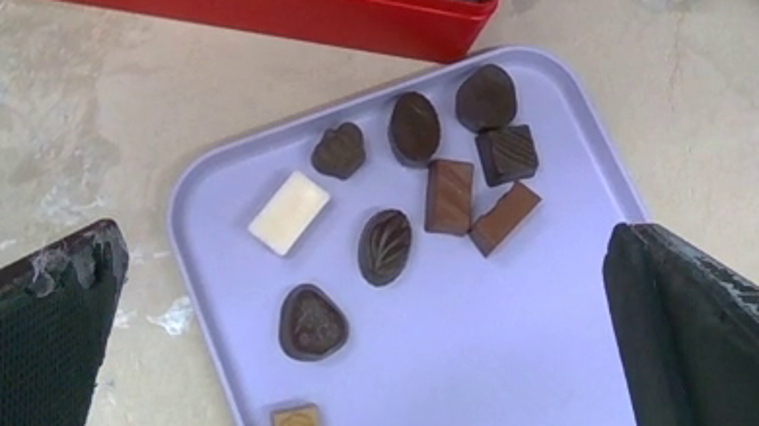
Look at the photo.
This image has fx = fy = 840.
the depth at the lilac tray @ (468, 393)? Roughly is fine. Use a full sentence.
In camera coordinates, the lilac tray @ (468, 393) has a depth of 385 millimetres.

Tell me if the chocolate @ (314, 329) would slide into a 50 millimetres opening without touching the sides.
yes

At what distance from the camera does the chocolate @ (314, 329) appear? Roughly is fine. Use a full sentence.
The chocolate @ (314, 329) lies at roughly 366 millimetres from the camera.

